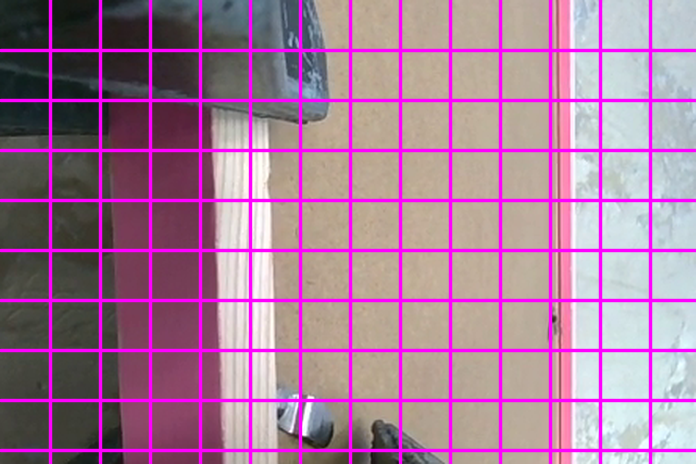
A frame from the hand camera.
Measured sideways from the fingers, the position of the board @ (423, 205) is 4.5 cm right.
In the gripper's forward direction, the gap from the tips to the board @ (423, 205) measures 7.2 cm.
